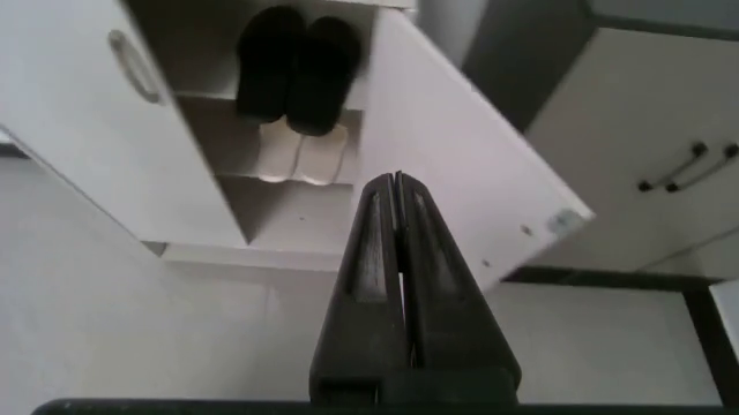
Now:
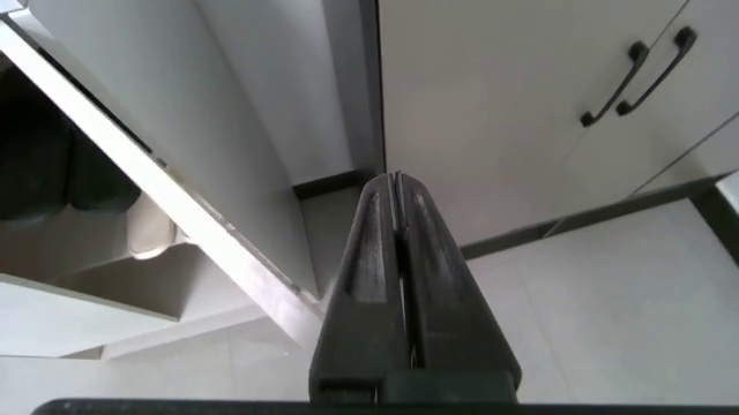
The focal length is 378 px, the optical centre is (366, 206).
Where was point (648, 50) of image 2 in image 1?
[708, 151]
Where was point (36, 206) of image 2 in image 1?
[269, 113]
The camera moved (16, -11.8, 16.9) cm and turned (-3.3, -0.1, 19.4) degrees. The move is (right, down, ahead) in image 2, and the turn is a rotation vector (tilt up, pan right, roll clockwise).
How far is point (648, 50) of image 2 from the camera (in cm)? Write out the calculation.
Match in image 1: (708, 151)
Lens distortion: small
With the camera's turn undone = (708, 151) rotated by (3.3, 0.1, -19.4) degrees = (674, 15)
Shift in y = 15 − 50 = -35 px
Pixels from centre = 15 − 206 = -191 px
Depth = (focal length × move down − pixels from centre × move ahead) ÷ shift = (378 × (-11.8) − (-191) × 16.9) ÷ (-35) = (-4460.4 − (-3227.9)) ÷ (-35) = -1232.5 ÷ (-35) = 35.2 cm
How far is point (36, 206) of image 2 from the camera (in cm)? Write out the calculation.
Match in image 1: (269, 113)
Lens distortion: small
With the camera's turn undone = (269, 113) rotated by (3.3, 0.1, -19.4) degrees = (239, 128)
Shift in x = 239 − 36 = 203 px
Pixels from centre = 239 − 366 = -127 px
Depth = (focal length × move right − pixels from centre × move ahead) ÷ shift = (378 × 16 − (-127) × 16.9) ÷ 203 = (6048 − (-2146.3)) ÷ 203 = 8194.3 ÷ 203 = 40.4 cm
